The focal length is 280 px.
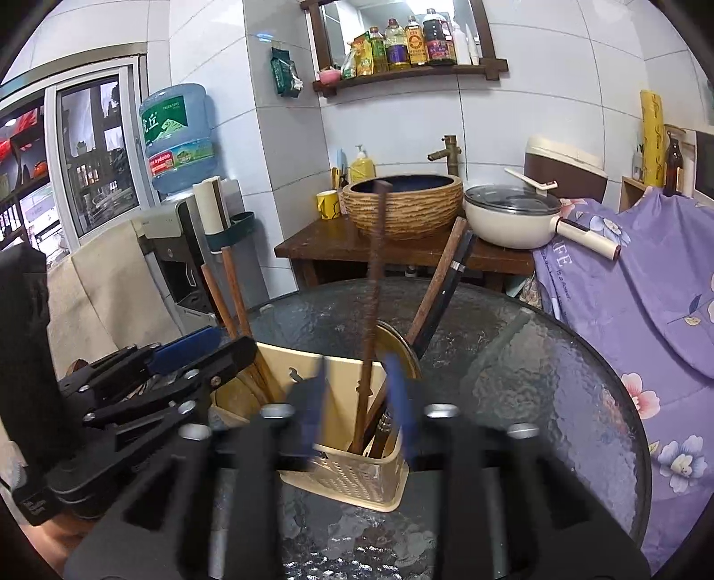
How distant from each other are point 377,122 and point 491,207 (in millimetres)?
654

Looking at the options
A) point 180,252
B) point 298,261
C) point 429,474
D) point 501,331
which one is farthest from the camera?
point 298,261

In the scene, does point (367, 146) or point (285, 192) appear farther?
point (367, 146)

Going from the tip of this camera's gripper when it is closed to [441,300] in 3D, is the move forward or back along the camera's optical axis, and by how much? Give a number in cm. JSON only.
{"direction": "forward", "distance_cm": 2.6}

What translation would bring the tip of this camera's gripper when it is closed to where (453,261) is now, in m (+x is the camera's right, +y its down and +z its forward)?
(0.055, -0.052, 0.022)

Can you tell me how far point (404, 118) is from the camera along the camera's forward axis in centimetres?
91.7

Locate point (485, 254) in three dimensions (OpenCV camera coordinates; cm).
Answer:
(32.5, -8.3, 63.6)

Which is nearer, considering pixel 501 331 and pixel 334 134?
pixel 501 331

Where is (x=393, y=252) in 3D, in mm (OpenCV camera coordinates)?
(99, -93, 723)

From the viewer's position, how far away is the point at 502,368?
0.336 m

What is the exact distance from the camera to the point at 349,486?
6.94 inches

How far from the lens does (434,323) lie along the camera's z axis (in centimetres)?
15.9

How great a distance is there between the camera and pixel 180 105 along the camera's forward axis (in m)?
0.604

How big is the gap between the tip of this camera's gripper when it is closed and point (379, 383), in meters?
0.067

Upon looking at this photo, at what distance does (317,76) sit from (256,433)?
1297mm

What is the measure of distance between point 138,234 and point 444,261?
114.6cm

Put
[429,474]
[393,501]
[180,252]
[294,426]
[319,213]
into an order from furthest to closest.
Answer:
1. [319,213]
2. [180,252]
3. [429,474]
4. [393,501]
5. [294,426]

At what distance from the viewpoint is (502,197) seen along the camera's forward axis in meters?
0.621

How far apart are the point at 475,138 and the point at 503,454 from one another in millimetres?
1076

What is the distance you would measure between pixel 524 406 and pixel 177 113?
3.657 feet

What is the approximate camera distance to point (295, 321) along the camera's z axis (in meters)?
0.516

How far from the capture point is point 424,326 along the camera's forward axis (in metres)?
0.160

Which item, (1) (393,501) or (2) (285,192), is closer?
(1) (393,501)

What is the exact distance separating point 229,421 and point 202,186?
0.747m

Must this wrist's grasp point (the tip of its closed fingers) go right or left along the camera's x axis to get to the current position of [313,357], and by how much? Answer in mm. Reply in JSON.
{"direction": "left", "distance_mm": 33}

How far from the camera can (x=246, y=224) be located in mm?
852

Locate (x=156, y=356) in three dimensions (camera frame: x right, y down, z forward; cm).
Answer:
(-12.5, 4.3, 13.5)
